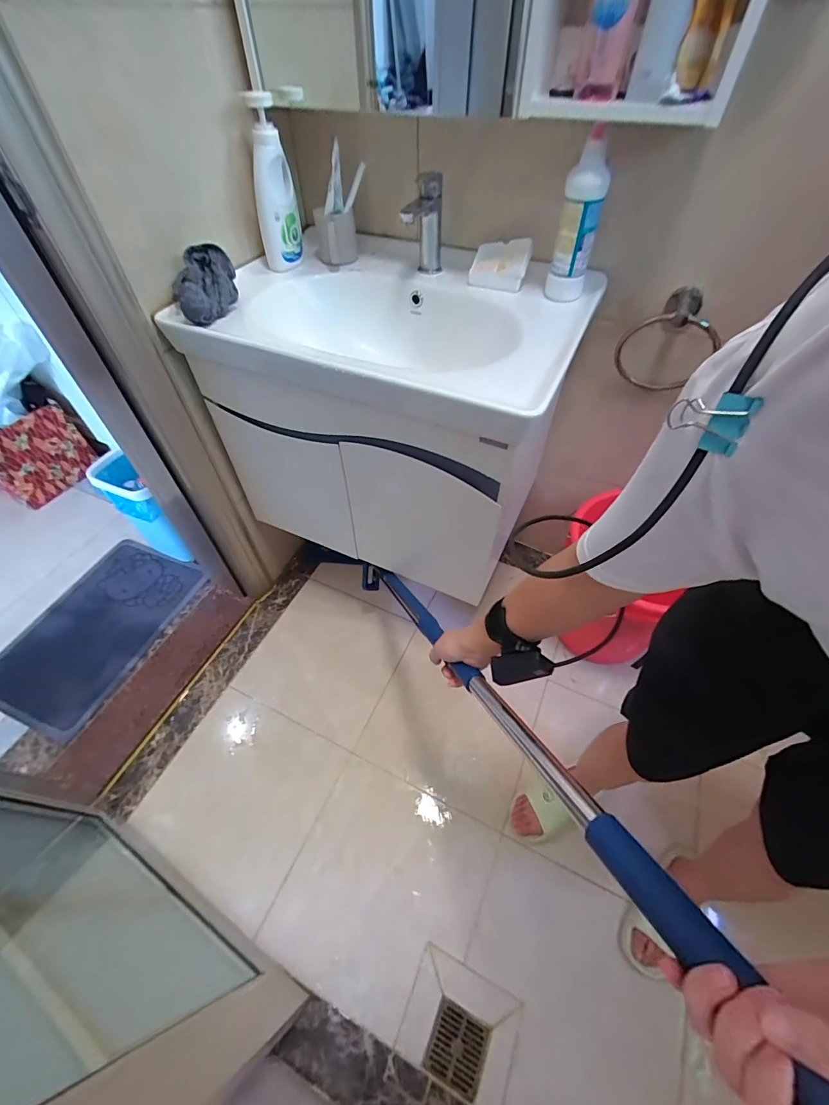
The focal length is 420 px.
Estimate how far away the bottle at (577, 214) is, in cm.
72.1
